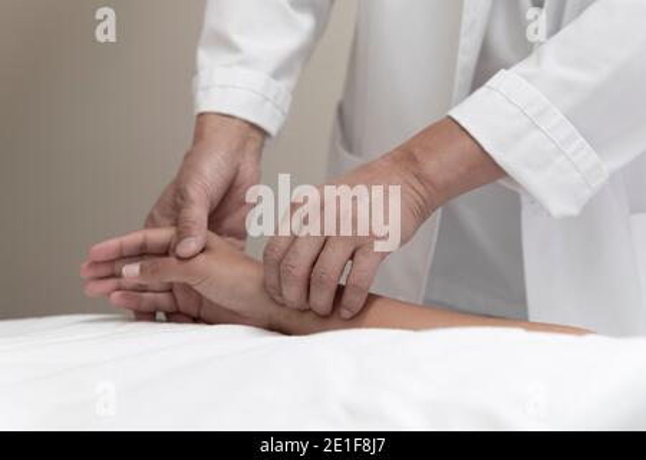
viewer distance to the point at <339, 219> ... 1.29 metres
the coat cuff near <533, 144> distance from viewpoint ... 1.33 metres
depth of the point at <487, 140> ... 1.33 metres
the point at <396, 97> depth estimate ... 1.57 metres
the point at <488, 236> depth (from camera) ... 1.54 metres
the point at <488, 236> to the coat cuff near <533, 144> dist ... 0.22 metres
